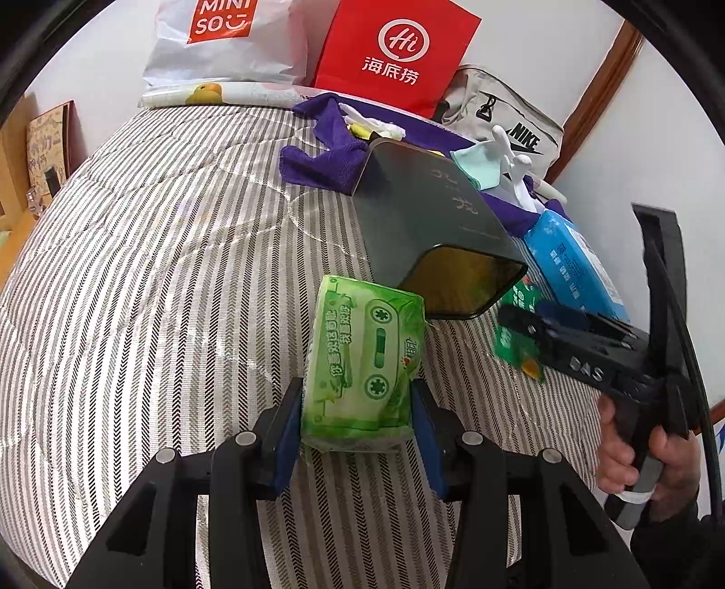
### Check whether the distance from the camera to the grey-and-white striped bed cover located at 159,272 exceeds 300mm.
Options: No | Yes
No

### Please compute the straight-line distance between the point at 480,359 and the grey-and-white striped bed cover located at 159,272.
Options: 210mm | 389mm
210mm

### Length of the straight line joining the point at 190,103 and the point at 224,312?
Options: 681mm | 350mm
350mm

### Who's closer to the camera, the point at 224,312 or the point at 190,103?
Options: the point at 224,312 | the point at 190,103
the point at 224,312

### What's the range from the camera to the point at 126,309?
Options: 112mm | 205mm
112mm

